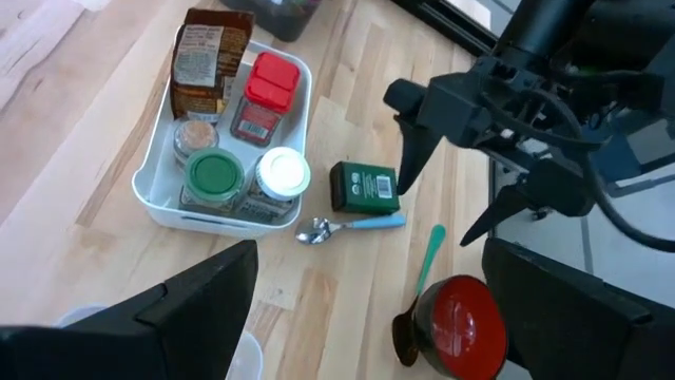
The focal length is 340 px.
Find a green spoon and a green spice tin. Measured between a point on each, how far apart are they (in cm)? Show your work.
Green spoon: pixel (428, 262), depth ≈ 46.0 cm
Green spice tin: pixel (363, 187), depth ≈ 41.8 cm
Gap across the image ≈ 13.5 cm
Depth gap = 46.0 − 41.8 = 4.2 cm
Distance = √(gap across the image² + depth gap²) = √(13.5² + 4.2²) = 14.1 cm
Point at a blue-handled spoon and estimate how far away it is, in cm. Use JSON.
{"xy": [353, 224], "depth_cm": 41.2}
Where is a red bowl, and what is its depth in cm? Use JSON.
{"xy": [458, 323], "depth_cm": 40.7}
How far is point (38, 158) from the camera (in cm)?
30.5
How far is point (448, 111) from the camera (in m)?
0.228
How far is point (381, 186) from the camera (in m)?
0.431
